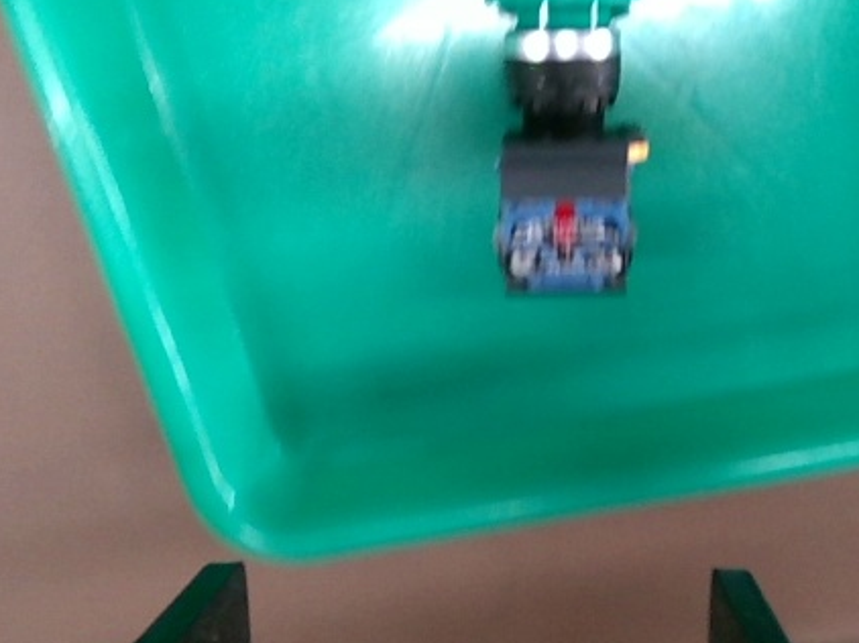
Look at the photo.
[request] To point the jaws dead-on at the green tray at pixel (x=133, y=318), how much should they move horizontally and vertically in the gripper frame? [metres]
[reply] left by 0.101 m, up by 0.049 m
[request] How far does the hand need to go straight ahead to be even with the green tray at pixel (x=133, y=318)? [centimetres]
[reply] 6.0 cm
